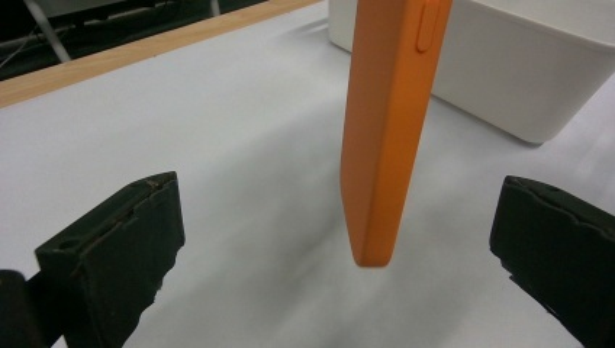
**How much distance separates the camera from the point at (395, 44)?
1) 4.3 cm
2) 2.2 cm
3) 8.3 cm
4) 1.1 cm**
3) 8.3 cm

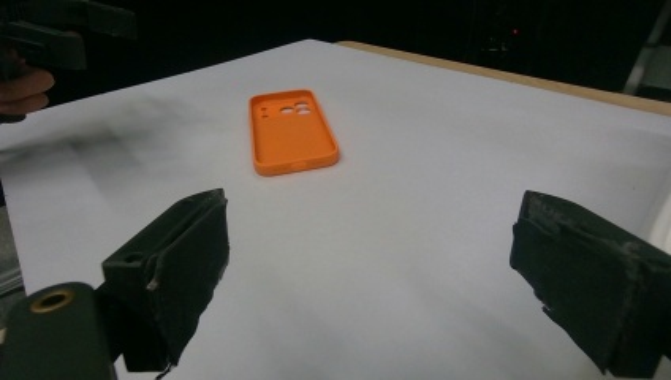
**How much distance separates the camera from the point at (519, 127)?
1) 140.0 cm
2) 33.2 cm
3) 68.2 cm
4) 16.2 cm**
2) 33.2 cm

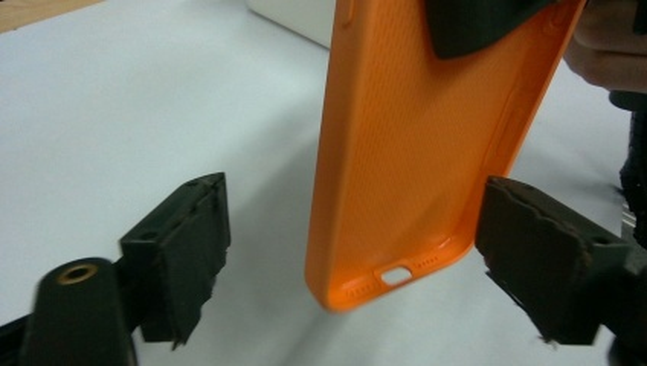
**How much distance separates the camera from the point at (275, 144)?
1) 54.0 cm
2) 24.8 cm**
2) 24.8 cm

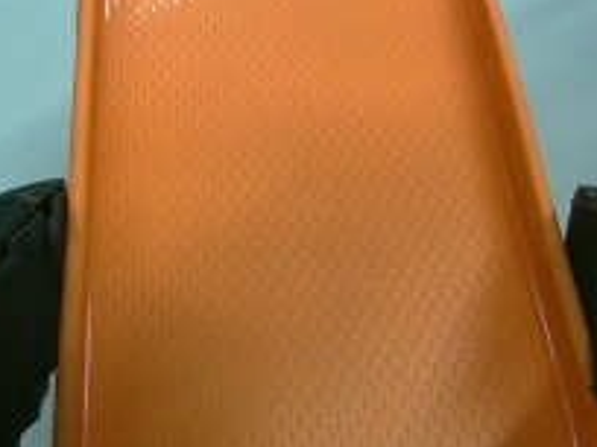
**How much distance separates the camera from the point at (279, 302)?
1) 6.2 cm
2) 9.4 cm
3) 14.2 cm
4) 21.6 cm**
2) 9.4 cm

